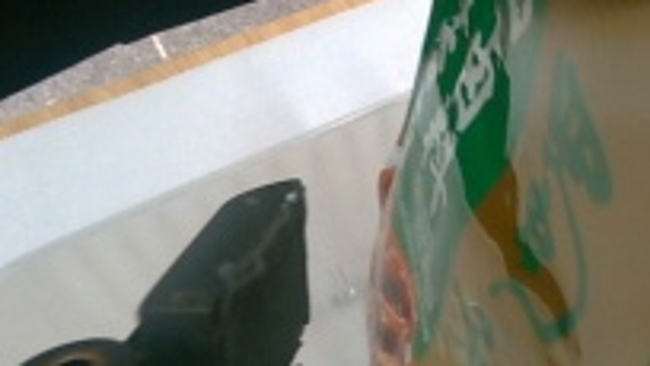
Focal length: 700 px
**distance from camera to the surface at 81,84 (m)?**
The camera is 1.460m from the surface at 81,84.

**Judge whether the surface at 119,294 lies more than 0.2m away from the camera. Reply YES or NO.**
YES

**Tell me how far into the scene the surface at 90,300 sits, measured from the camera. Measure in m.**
About 0.265m.

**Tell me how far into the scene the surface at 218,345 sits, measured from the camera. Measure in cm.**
It's about 7.1cm away.

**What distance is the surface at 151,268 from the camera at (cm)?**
Approximately 26.7cm.

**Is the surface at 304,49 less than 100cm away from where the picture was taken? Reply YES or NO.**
YES

